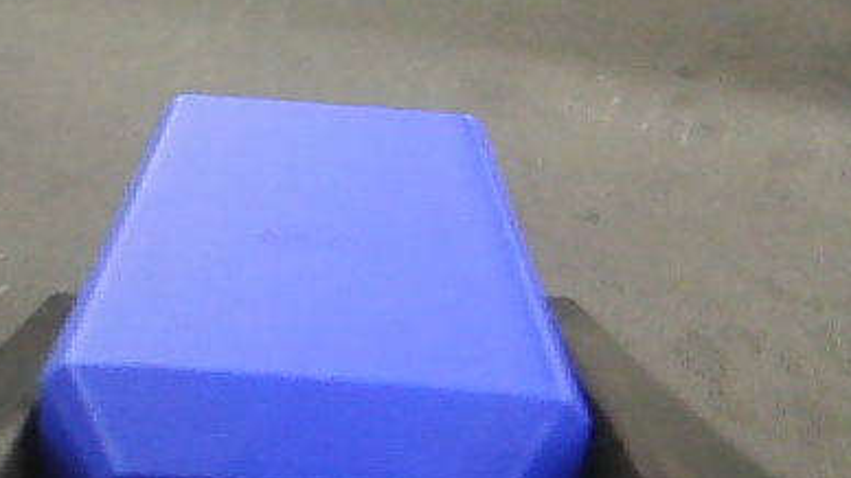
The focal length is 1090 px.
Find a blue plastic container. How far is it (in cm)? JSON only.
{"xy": [312, 415], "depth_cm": 9.0}
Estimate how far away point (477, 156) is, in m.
0.143
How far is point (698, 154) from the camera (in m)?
0.545
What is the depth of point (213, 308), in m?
0.102
